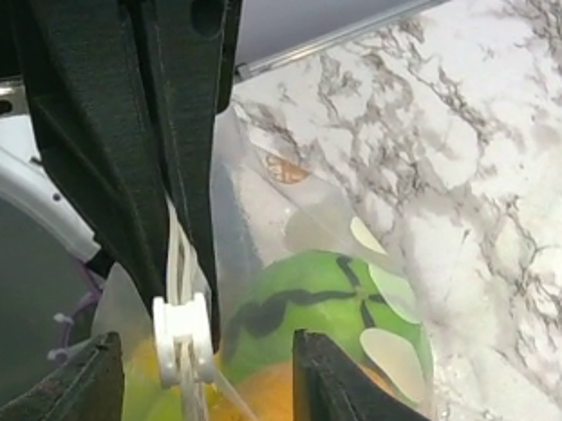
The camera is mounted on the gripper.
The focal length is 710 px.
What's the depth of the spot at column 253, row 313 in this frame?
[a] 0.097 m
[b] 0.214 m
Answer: [b]
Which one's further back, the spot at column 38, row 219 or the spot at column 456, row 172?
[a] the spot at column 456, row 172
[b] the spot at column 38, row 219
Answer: [a]
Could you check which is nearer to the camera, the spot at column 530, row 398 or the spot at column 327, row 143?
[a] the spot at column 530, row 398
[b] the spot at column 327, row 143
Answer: [a]
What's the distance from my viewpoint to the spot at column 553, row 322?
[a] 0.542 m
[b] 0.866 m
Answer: [a]
